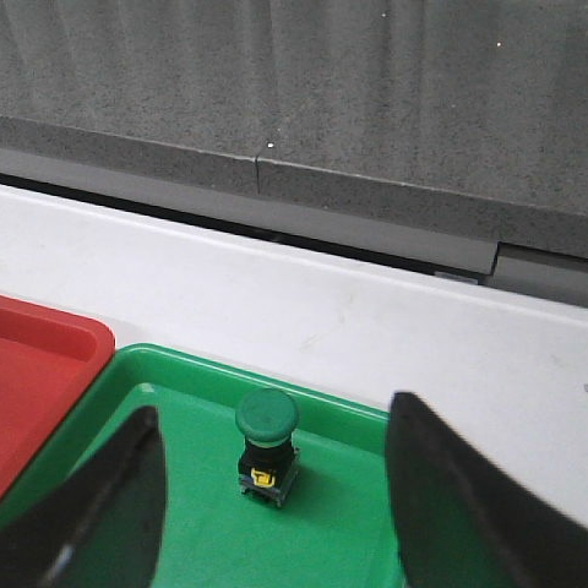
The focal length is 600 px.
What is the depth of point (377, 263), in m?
0.60
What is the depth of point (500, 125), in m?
0.59
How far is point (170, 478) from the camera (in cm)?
41.6
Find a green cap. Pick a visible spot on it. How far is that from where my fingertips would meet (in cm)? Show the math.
Where the fingertips would meet: pixel (283, 445), depth ≈ 11.7 cm
Green cap: pixel (267, 415), depth ≈ 35.9 cm
Forward = object depth − fingertip depth = 35.9 − 11.7 = 24.2 cm
Right of the fingertips ≈ -0.3 cm
Down from the fingertips ≈ 4.9 cm
Straight-line distance = √(forward² + right² + down²) = √(24.2² + (-0.3)² + 4.9²) = 24.7 cm
